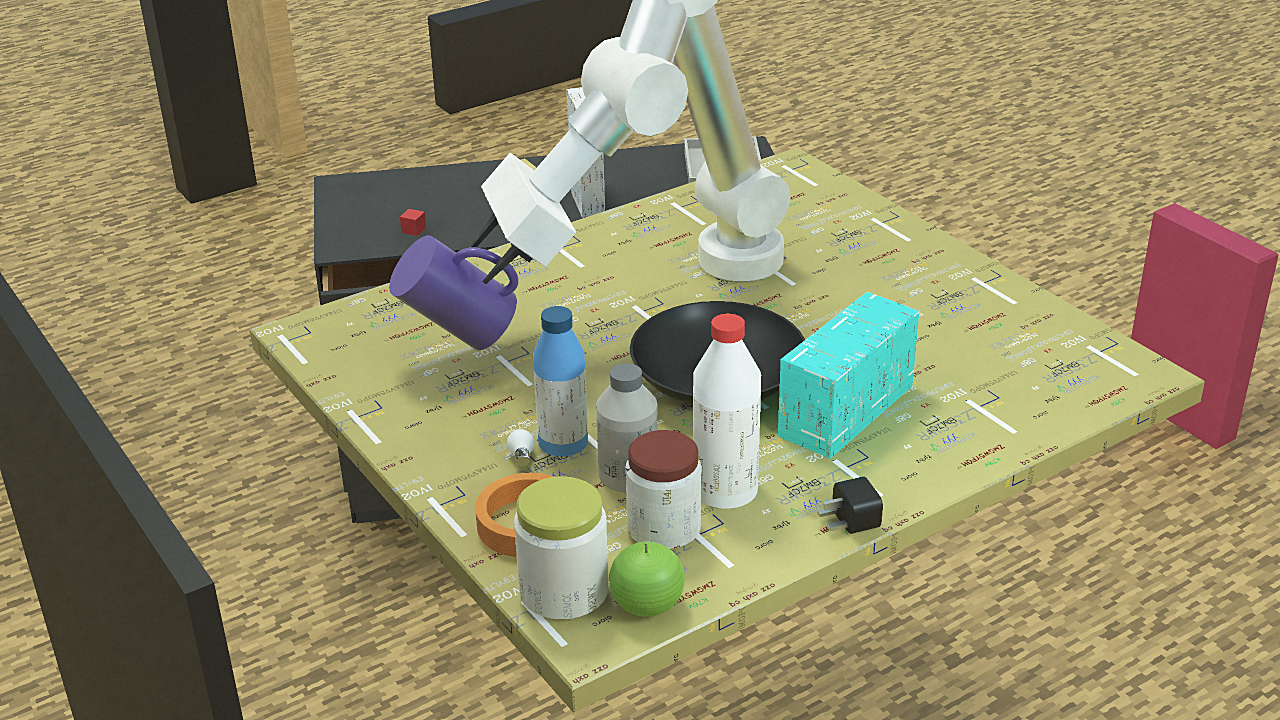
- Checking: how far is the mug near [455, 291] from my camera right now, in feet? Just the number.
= 5.5
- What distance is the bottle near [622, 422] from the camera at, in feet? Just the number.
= 5.0
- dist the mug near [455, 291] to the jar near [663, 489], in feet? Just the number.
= 1.2
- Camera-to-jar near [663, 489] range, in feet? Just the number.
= 4.8
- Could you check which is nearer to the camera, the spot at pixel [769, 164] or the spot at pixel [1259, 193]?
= spot at pixel [769, 164]
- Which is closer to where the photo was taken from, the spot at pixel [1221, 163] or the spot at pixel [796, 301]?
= spot at pixel [796, 301]
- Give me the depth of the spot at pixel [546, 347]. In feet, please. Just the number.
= 5.1
